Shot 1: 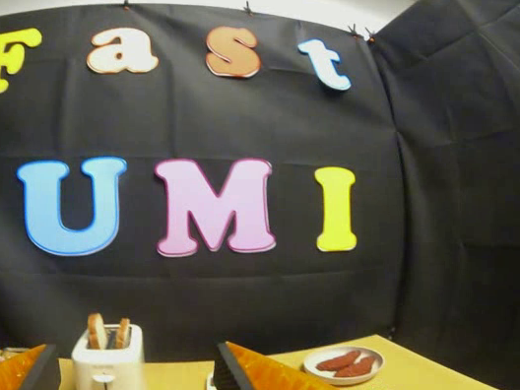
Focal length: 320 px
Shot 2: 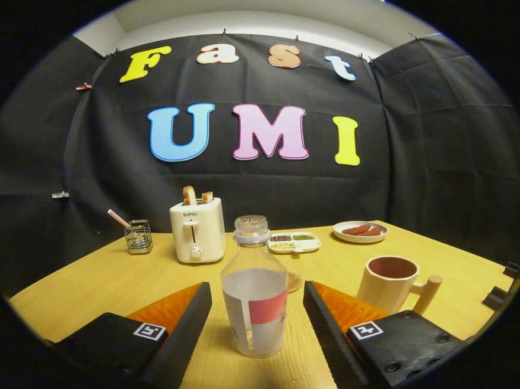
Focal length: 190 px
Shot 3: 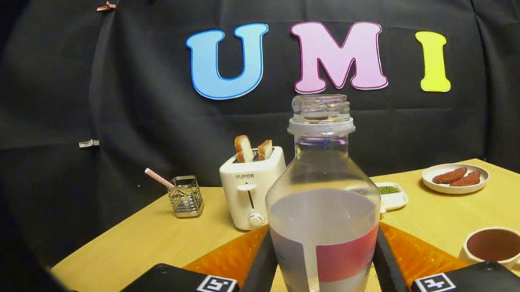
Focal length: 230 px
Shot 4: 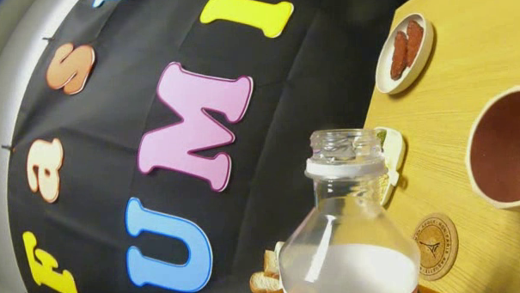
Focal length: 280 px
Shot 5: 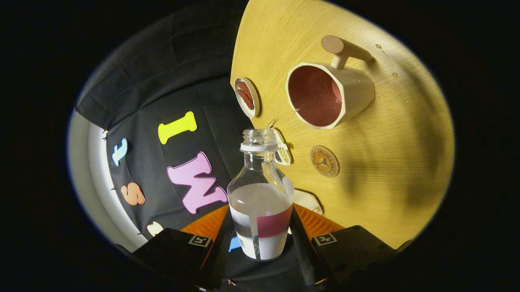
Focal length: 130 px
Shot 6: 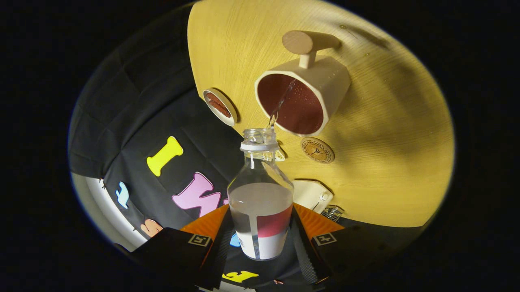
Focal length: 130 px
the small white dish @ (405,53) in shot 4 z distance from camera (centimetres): 55
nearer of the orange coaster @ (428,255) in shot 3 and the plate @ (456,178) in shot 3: orange coaster
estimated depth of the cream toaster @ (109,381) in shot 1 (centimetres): 38
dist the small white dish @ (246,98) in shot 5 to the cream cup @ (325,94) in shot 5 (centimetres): 45
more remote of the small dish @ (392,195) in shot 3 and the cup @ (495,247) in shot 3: small dish
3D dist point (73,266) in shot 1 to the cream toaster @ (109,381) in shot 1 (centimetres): 42
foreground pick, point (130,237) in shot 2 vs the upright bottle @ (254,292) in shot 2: upright bottle @ (254,292) in shot 2
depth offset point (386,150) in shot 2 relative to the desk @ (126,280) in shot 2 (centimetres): 66
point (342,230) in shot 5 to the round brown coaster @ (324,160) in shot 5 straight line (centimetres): 29
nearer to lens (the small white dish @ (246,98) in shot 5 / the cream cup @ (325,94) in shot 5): cream cup
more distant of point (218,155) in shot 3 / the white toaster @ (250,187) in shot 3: point (218,155) in shot 3
